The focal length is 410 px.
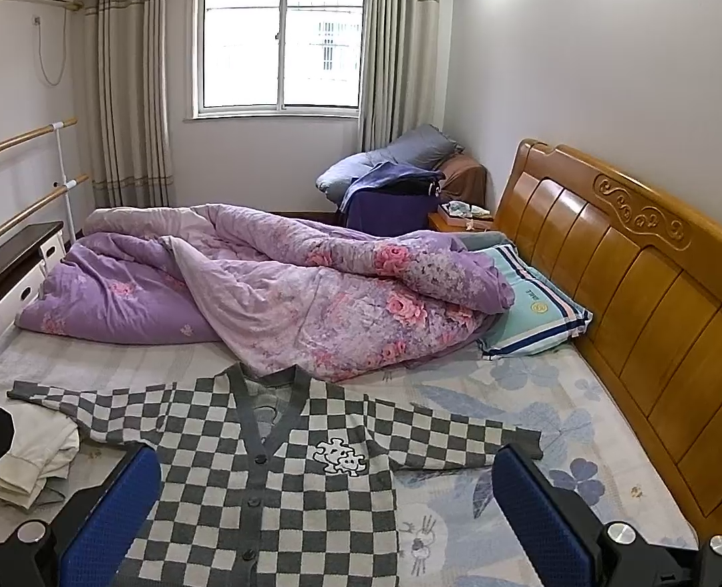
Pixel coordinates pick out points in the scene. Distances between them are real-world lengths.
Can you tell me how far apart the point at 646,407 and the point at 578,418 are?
0.213 meters

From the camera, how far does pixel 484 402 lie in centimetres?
104.7

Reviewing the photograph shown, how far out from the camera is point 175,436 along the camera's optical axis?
32.27 inches

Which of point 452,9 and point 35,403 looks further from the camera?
point 452,9

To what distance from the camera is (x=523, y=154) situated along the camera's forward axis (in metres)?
1.829

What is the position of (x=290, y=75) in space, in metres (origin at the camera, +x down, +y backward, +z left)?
(-1.865, -3.123, 0.550)

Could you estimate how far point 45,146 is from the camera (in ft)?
7.812

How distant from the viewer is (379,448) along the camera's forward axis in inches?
33.88

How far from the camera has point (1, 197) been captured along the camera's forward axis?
6.343 feet

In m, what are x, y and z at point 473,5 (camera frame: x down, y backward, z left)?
(-2.112, -2.389, -0.866)

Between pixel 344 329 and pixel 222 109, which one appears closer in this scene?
pixel 344 329

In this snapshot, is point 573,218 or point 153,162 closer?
point 573,218

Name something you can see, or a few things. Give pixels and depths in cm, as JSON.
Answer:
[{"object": "wooden headboard", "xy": [657, 291], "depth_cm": 95.4}, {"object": "striped pillow", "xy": [533, 315], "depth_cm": 128.0}]

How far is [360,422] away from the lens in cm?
93.7

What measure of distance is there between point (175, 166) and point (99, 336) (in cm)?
261.6

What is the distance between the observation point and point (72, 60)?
2483 millimetres

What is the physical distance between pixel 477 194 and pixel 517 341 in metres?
1.583

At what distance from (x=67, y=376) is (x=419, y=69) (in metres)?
3.246
